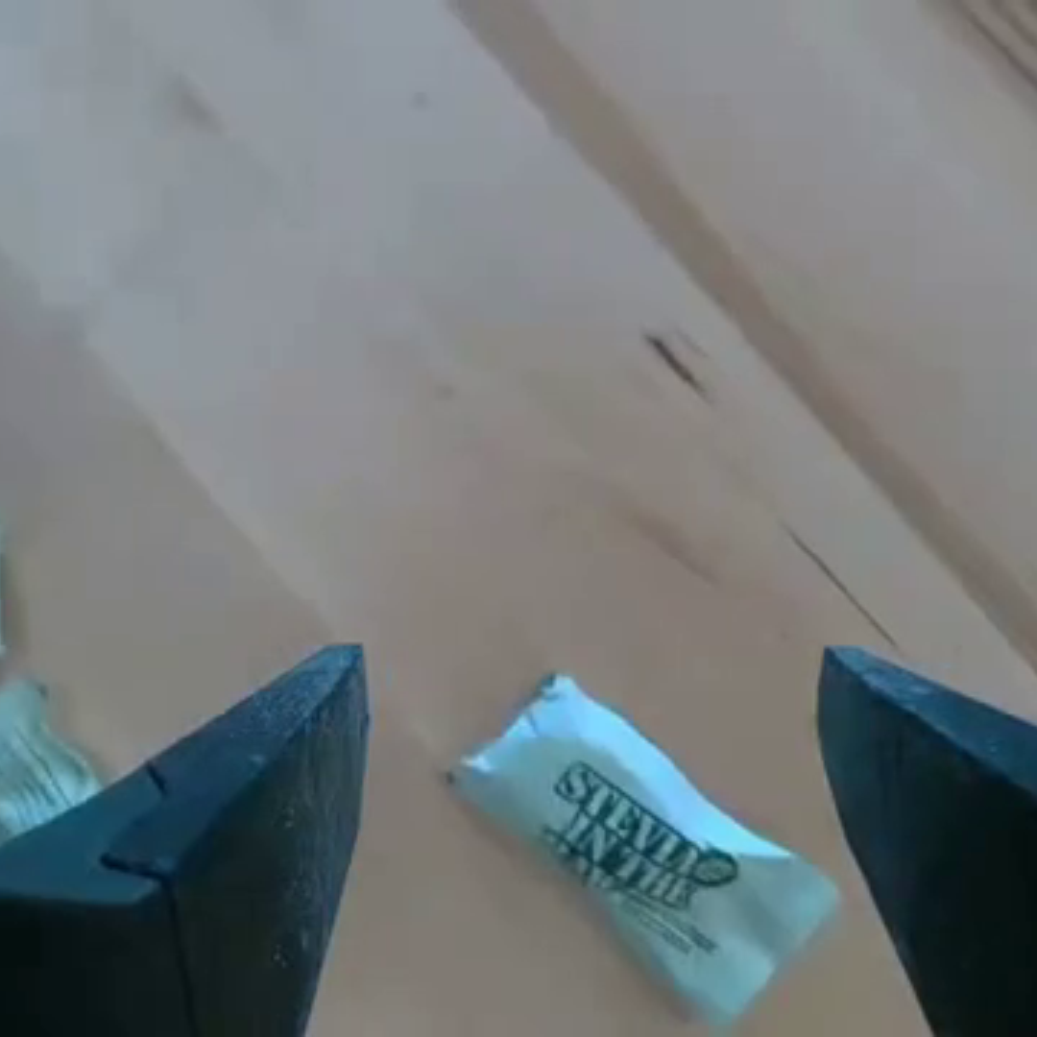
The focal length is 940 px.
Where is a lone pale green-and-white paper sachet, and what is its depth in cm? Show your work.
Location: (643, 845)
Endpoints: (515, 717), (782, 963)
Size in pixels = √((782 − 515)² + (963 − 717)²) = 363 px
True size ≈ 6.0 cm
Depth = focal length × true size ÷ size in pixels = 940 × 6.0 ÷ 363 = 15.5 cm
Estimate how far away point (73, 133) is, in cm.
16.6
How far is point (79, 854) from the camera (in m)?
0.06
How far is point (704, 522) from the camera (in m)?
0.16
